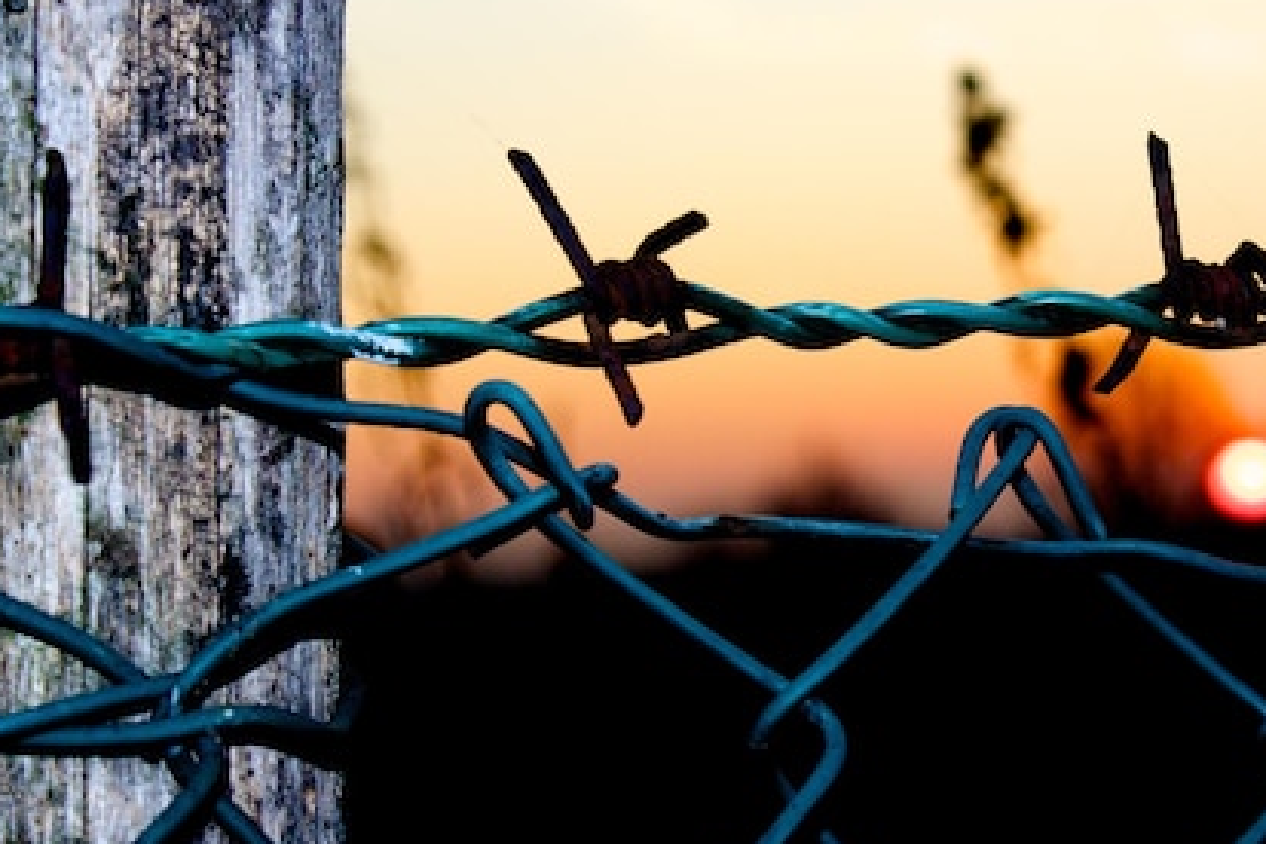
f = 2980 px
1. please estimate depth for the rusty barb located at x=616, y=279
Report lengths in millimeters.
Approx. 385 mm
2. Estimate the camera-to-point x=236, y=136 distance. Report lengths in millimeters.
Approx. 364 mm
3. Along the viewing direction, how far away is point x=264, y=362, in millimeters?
Approx. 355 mm
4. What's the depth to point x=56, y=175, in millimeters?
Approx. 347 mm
